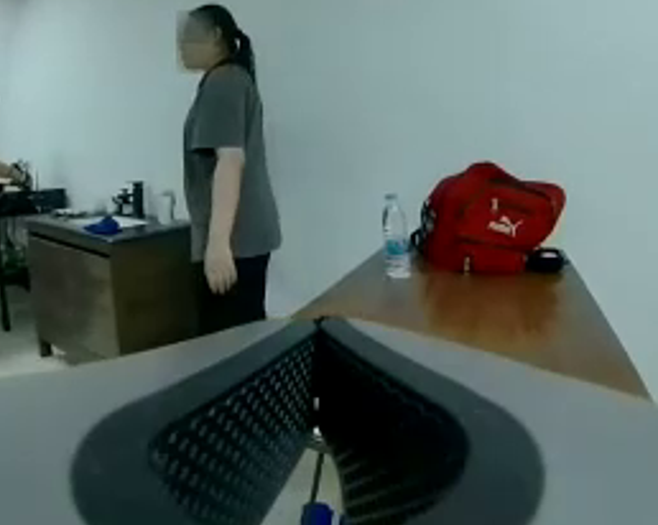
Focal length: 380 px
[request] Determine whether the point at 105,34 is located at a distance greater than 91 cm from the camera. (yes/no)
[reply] yes
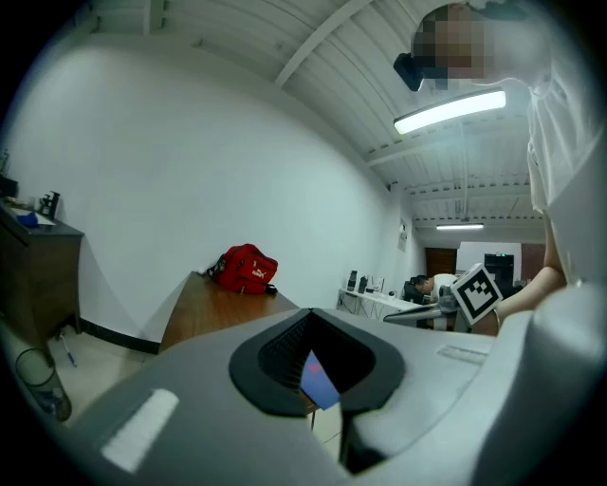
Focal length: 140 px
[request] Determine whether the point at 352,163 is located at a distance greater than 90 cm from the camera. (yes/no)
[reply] yes
